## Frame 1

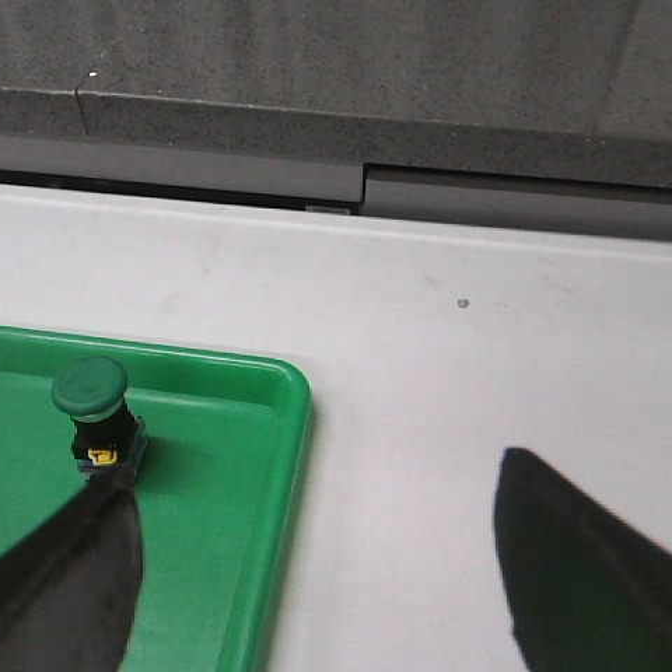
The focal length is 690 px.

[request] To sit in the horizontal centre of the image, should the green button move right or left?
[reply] Right
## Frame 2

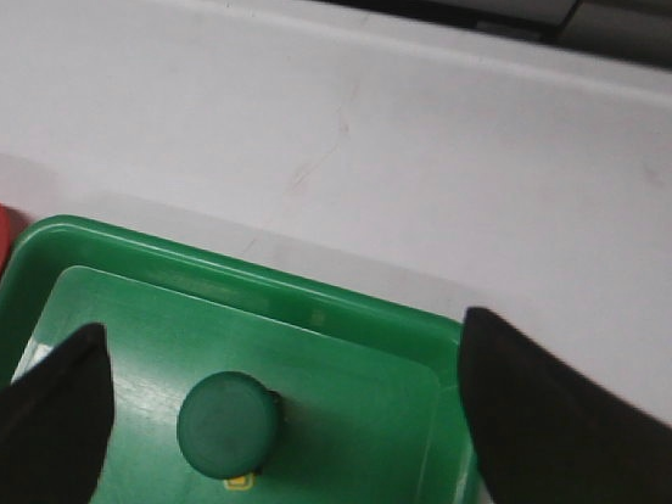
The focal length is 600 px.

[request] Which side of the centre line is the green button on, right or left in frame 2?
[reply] Left
